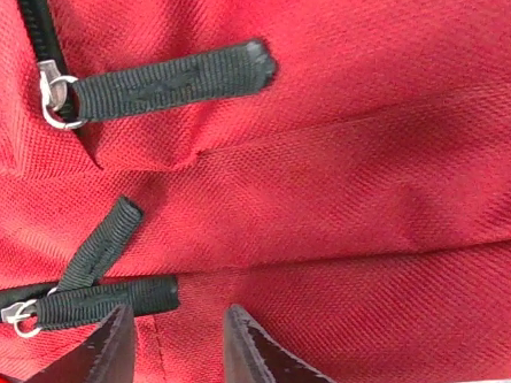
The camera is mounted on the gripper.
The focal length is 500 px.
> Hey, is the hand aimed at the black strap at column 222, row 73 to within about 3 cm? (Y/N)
N.
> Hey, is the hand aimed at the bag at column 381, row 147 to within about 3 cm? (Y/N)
N.
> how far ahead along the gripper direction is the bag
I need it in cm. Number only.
0.8
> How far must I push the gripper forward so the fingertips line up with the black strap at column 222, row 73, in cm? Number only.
1.6
